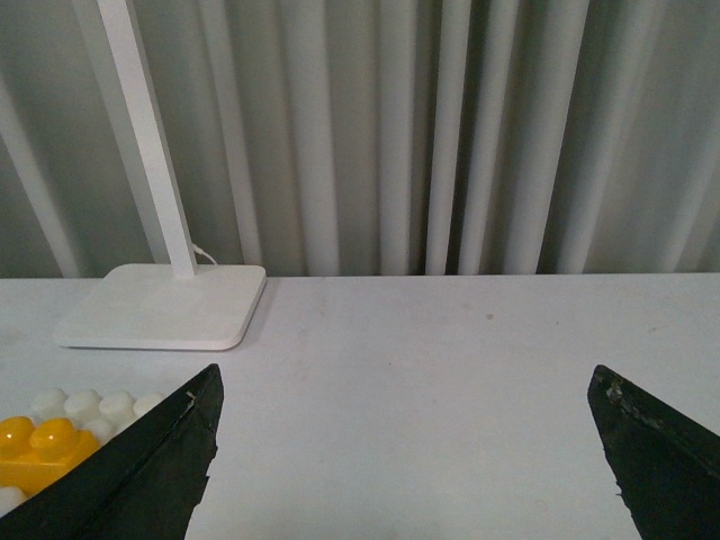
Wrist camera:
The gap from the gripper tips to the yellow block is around 323 millimeters.
